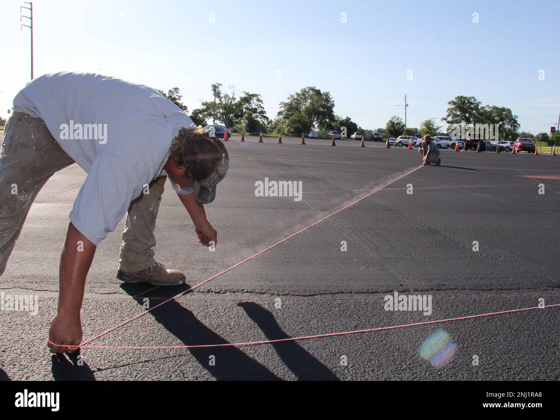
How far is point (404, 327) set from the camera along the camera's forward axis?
3.30m

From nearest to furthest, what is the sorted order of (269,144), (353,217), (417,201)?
(353,217)
(417,201)
(269,144)

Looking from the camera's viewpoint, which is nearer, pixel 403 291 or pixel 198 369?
pixel 198 369

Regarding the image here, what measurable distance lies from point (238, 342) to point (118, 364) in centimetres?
73

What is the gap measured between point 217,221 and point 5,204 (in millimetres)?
3865

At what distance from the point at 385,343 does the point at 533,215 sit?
6285mm

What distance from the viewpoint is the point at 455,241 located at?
5.92m

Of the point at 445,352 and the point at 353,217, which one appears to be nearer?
the point at 445,352

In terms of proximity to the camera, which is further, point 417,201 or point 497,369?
point 417,201

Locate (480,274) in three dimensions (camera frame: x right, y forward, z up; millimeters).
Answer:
(1937, 4557, -622)

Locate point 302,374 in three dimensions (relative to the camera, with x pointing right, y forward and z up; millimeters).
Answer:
(128, 2637, -924)

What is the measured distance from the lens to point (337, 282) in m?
4.18

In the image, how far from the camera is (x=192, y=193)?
3.27 metres

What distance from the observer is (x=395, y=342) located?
307 centimetres

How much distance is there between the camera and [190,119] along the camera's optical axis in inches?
112

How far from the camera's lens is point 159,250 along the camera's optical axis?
4.94 metres

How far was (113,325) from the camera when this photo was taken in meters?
3.13

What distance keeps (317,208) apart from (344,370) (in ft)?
17.5

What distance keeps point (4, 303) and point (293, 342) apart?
2.11 metres

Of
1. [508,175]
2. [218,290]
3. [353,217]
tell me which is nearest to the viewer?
[218,290]

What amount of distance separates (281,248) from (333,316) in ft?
6.39

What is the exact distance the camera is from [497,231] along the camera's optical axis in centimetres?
661

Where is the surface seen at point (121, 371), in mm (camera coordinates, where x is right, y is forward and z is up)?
(-874, 2591, -892)
